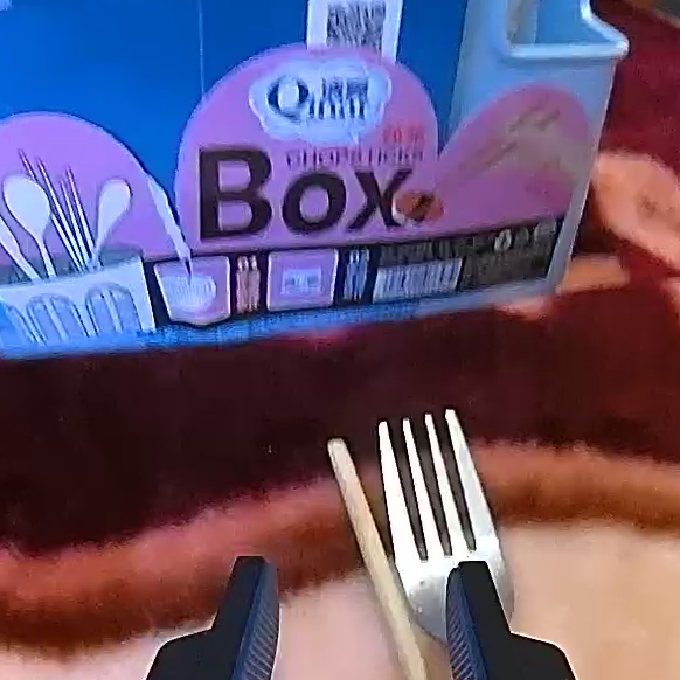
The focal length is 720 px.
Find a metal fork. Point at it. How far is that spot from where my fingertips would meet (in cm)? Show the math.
Where the fingertips would meet: at (367, 581), depth ≈ 13.1 cm
Metal fork: at (427, 561), depth ≈ 15.5 cm
Ahead = object depth − fingertip depth = 15.5 − 13.1 = 2.4 cm
Right of the fingertips ≈ 1.3 cm
Down from the fingertips ≈ 0.2 cm
Straight-line distance = √(ahead² + right² + down²) = √(2.4² + 1.3² + 0.2²) = 2.7 cm
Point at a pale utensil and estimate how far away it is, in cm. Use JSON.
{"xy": [23, 196], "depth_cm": 15.0}
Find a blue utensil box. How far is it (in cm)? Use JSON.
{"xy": [264, 108], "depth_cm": 14.7}
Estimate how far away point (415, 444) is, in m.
0.174
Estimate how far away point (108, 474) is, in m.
0.161
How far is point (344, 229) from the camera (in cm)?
17.8
